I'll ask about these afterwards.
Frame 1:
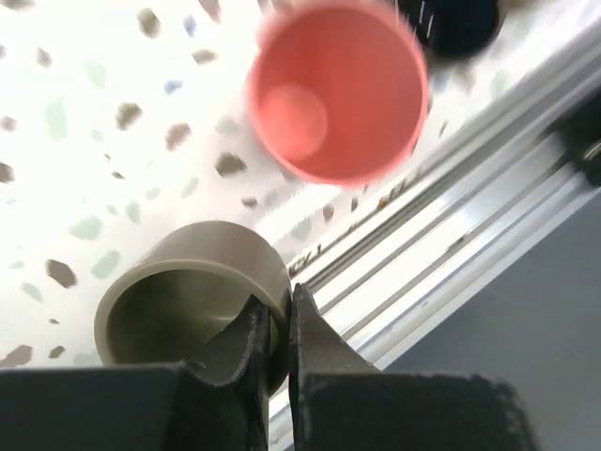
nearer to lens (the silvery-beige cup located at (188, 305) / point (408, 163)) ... the silvery-beige cup located at (188, 305)
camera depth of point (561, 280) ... 0.321 m
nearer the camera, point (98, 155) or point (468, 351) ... point (98, 155)
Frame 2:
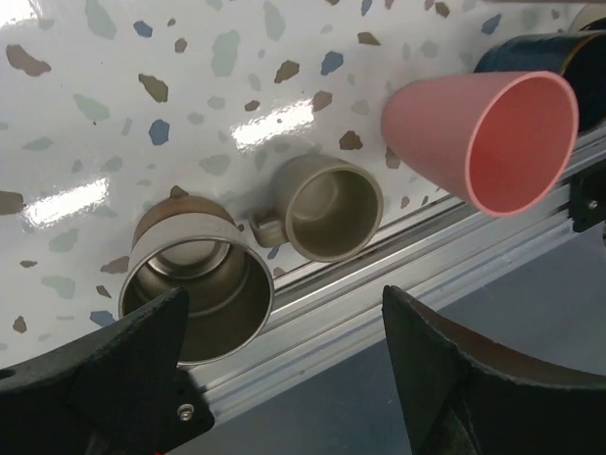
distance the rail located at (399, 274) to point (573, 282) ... 0.262 m
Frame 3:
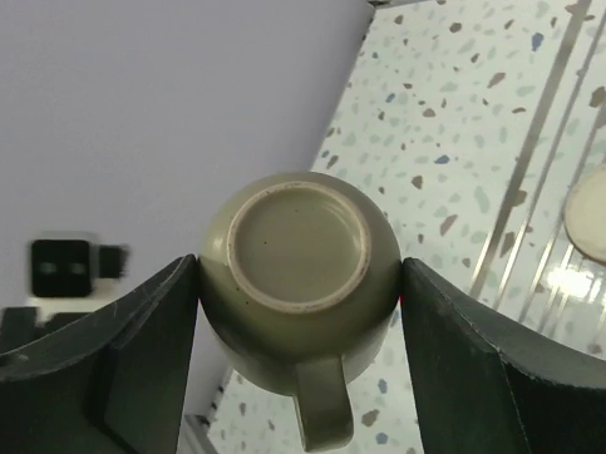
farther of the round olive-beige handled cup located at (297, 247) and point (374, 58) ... point (374, 58)
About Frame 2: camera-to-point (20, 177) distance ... 0.217 m
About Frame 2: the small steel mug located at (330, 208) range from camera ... 0.284 m
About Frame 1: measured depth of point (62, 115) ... 0.219 m
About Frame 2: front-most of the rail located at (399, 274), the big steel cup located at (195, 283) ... the big steel cup
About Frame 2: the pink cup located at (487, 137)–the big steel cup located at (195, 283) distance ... 0.223 m
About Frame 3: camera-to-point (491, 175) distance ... 0.500 m
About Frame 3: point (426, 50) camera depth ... 0.627 m
